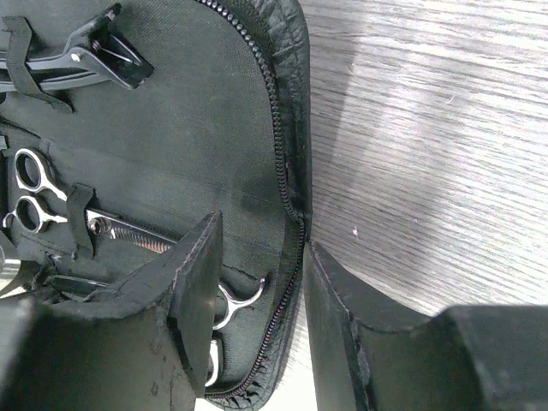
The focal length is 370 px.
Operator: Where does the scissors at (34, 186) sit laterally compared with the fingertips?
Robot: 130 millimeters left
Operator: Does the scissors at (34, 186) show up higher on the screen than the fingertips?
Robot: yes
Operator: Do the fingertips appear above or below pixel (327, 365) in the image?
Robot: above
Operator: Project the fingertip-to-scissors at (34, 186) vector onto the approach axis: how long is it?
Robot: 58 millimeters
